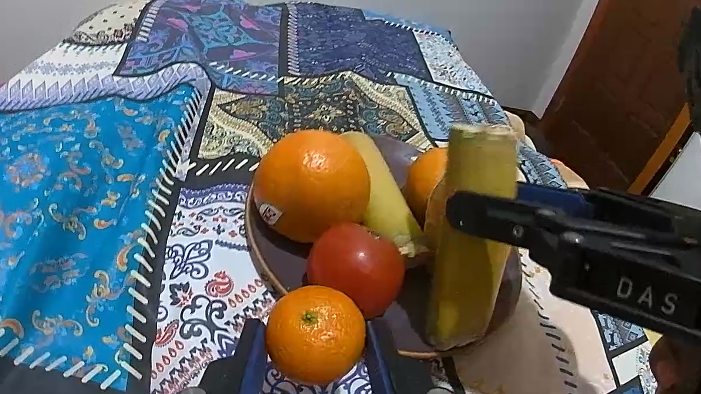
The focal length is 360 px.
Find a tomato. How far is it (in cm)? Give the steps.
Location: (354, 266)
Edges: (316, 241), (398, 293)
Span in pixels = √((398 − 316)² + (293 − 241)²) = 97 px
Real span ≈ 4.8 cm
Distance from the camera = focal length × real span ÷ span in pixels = 360 × 4.8 ÷ 97 = 17.8 cm
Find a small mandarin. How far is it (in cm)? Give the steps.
Location: (315, 333)
Edges: (266, 335), (366, 335)
Span in pixels = 366 − 266 = 100 px
Real span ≈ 3.3 cm
Distance from the camera = focal length × real span ÷ span in pixels = 360 × 3.3 ÷ 100 = 11.9 cm
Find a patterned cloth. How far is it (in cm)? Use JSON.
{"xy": [41, 186], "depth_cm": 18.3}
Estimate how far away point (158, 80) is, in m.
0.308
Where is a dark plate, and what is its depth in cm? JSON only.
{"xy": [272, 263], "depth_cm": 19.5}
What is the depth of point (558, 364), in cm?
20.5
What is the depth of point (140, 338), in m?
0.165
